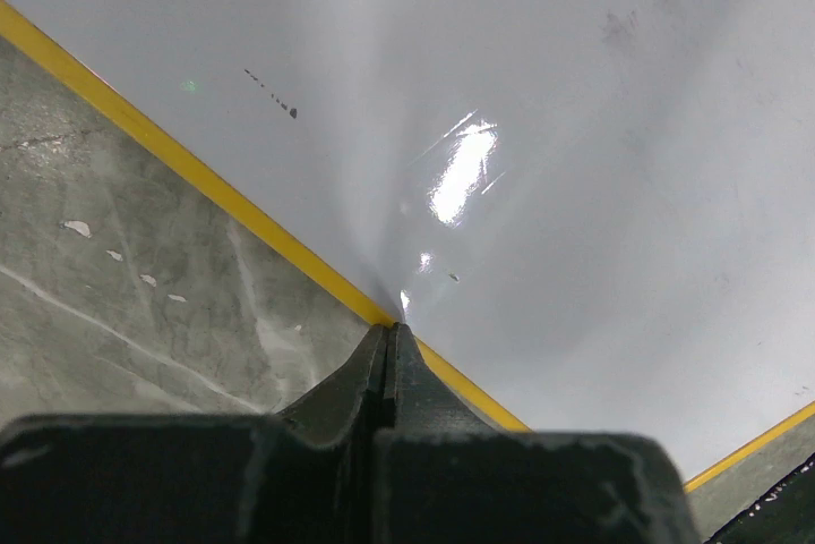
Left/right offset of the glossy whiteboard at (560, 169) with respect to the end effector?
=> Something like 1.9 inches to the right.
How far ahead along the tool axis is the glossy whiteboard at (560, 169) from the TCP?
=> About 1.1 inches along the axis.
